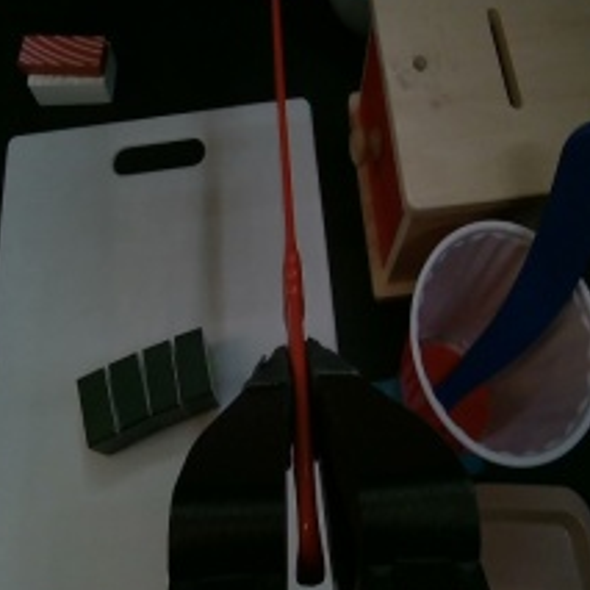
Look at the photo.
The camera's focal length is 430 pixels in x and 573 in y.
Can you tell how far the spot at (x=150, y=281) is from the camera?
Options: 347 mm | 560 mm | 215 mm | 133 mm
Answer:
347 mm
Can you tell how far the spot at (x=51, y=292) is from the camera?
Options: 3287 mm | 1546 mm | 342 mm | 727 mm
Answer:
342 mm
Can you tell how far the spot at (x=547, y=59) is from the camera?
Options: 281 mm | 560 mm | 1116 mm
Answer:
281 mm
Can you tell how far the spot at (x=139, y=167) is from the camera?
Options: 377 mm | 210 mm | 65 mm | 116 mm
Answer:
377 mm
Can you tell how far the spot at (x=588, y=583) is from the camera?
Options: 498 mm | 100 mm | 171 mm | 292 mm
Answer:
292 mm
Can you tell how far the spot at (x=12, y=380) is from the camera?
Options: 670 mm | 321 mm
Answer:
321 mm
